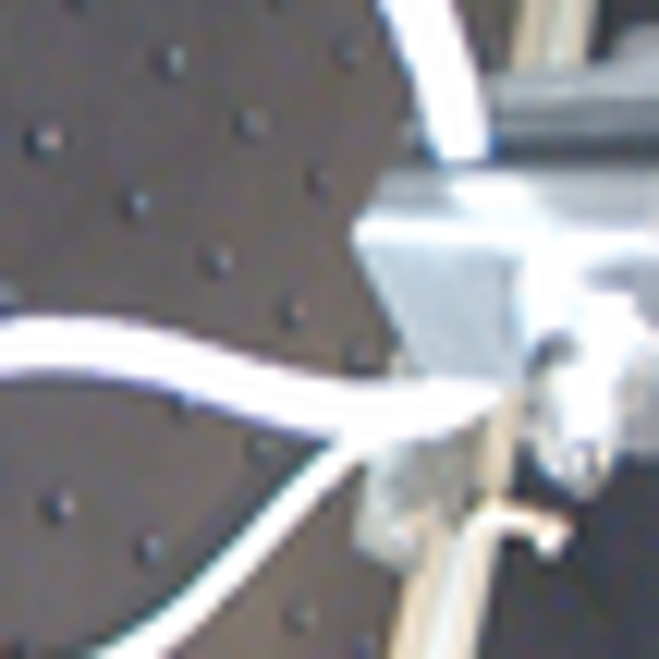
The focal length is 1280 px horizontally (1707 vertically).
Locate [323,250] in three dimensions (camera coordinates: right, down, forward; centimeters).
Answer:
(-0.2, -1.4, 30.9)

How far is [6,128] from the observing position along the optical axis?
0.798 feet

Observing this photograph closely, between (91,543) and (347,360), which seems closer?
(91,543)

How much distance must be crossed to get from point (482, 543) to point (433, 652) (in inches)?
1.17

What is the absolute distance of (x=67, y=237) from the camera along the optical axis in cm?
25.5

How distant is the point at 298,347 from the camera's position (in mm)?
304

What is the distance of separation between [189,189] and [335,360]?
2.22 inches

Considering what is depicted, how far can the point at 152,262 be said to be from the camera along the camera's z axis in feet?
0.89

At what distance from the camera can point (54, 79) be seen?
25.0 cm

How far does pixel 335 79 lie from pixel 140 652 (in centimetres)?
11.4

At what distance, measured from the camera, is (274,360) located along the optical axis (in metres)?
0.30

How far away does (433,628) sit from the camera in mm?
357

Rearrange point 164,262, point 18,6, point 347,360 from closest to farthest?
1. point 18,6
2. point 164,262
3. point 347,360

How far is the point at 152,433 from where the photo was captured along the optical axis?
0.899 ft

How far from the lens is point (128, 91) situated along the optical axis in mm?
264

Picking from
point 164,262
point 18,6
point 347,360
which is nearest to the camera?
point 18,6

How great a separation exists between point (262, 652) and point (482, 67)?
13.5 cm

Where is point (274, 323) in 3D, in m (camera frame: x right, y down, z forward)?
(-0.013, -0.001, 0.298)

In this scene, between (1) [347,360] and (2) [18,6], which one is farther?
(1) [347,360]

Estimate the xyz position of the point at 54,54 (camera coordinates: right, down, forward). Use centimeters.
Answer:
(-5.5, -4.1, 25.0)

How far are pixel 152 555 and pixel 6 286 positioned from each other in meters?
0.06

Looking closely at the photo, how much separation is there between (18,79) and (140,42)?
0.102ft
